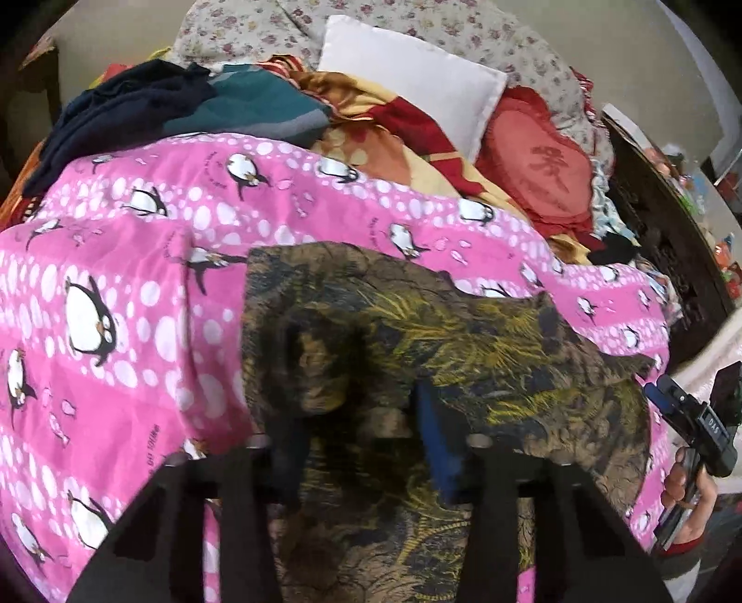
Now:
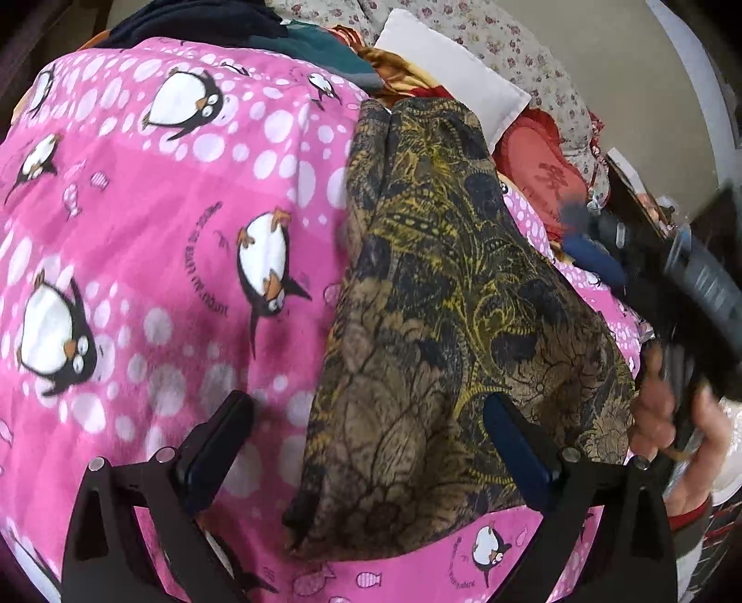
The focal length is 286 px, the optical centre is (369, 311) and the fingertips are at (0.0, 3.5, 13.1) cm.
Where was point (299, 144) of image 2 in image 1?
[190, 357]
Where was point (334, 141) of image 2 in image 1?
[224, 337]
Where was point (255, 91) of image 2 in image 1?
[135, 299]
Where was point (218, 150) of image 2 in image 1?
[133, 377]
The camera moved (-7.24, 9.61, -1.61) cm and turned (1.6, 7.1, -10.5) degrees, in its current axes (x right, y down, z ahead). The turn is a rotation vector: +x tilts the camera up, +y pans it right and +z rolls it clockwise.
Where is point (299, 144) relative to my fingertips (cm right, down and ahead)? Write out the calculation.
In image 1: (190, 357)
Lens distortion: too large to triangulate
Depth ≈ 12.5 cm
Right of the camera ≈ -3.6 cm
Down from the camera ≈ -8.6 cm
From the fingertips = (right, down, depth) - fingertips = (-3.6, -8.6, 12.5) - (0.0, 3.5, 13.1) = (-3.6, -12.1, -0.6) cm
Between the fingers? no
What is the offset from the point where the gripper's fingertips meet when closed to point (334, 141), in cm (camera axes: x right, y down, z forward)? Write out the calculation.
In image 1: (224, 337)
Lens distortion: too large to triangulate
Depth ≈ 13.7 cm
Right of the camera ≈ -1.9 cm
Down from the camera ≈ -9.4 cm
From the fingertips = (right, down, depth) - fingertips = (-1.9, -9.4, 13.7) - (0.0, 3.5, 13.1) = (-1.9, -12.9, 0.6) cm
Between the fingers? no
